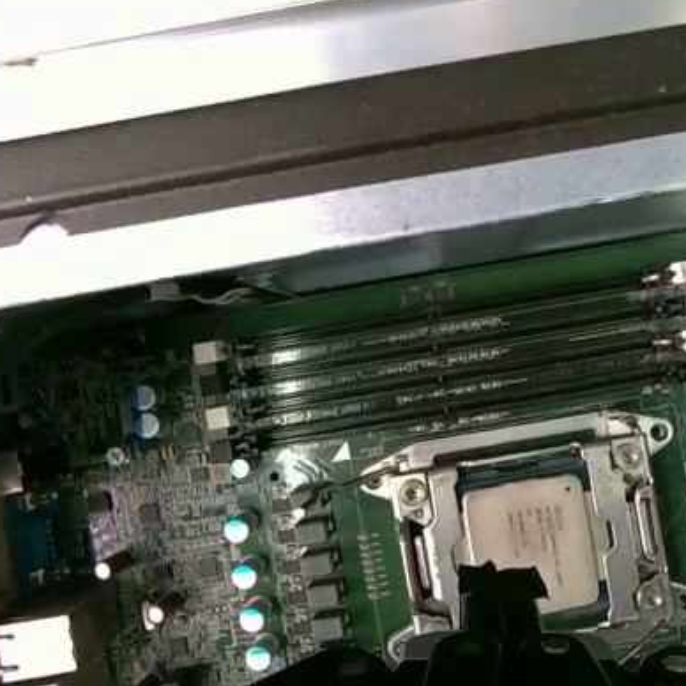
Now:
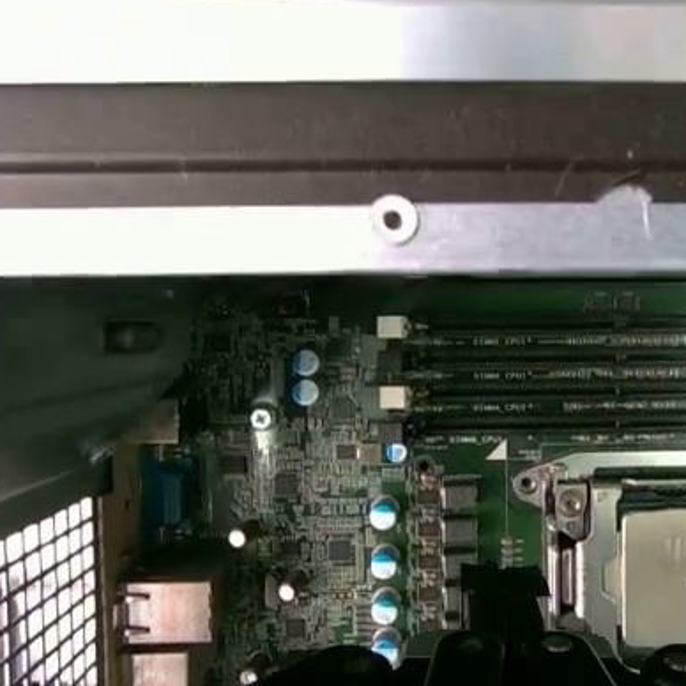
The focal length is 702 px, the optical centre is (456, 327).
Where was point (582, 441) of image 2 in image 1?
[419, 431]
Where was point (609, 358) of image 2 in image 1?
[429, 348]
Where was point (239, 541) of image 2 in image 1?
[105, 573]
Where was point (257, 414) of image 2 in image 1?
[112, 452]
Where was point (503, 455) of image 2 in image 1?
[346, 455]
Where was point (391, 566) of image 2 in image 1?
[251, 575]
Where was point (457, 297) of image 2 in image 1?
[279, 314]
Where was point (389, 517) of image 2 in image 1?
[242, 529]
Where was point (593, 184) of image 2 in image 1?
[17, 227]
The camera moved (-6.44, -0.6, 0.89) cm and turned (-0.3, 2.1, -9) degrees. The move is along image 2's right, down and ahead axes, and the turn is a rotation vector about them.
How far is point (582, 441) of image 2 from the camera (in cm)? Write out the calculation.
Same point in image 1: (419, 431)
Lens distortion: small
With the camera's turn undone = (419, 431) rotated by (0.3, -2.1, 9) degrees = (378, 418)
Shift in x = 378 - 582 = -204 px
Pixels from centre = 378 - 456 = -78 px
Depth = (focal length * move right - pixels from centre * move ahead) / shift = (702 * (-6.44) - (-78) * 0.89) / (-204) = (-4520.88 - (-69.42)) / (-204) = -4451.46 / (-204) = 21.8 cm
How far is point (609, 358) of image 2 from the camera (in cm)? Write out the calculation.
Same point in image 1: (429, 348)
Lens distortion: small
With the camera's turn undone = (429, 348) rotated by (0.3, -2.1, 9) degrees = (401, 338)
Shift in x = 401 - 609 = -208 px
Pixels from centre = 401 - 456 = -55 px
Depth = (focal length * move right - pixels from centre * move ahead) / shift = (702 * (-6.44) - (-55) * 0.89) / (-208) = (-4520.88 - (-48.95)) / (-208) = -4471.93 / (-208) = 21.5 cm
